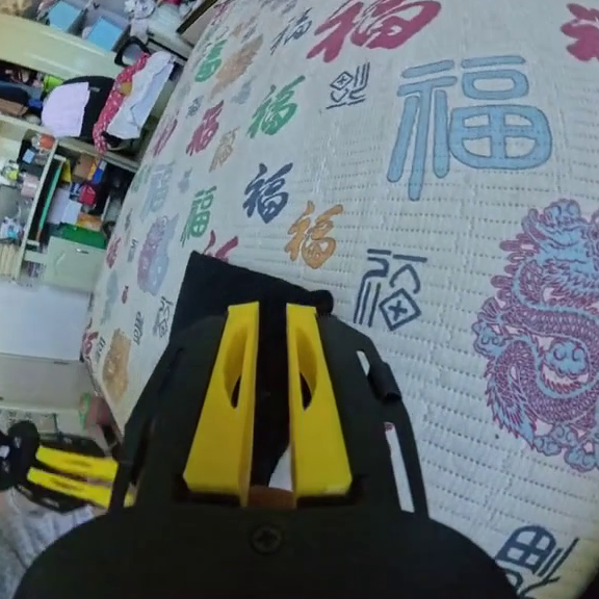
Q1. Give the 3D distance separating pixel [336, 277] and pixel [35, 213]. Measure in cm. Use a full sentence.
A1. A straight line from pixel [336, 277] to pixel [35, 213] would be 256 cm long.

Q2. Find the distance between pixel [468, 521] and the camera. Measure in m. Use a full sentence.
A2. From the viewpoint of this photo, pixel [468, 521] is 0.14 m away.

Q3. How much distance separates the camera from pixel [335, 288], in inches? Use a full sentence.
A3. Seen from the camera, pixel [335, 288] lies at a depth of 10 in.

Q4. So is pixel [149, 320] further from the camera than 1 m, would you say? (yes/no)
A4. no

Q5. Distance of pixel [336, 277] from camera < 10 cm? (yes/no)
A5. no

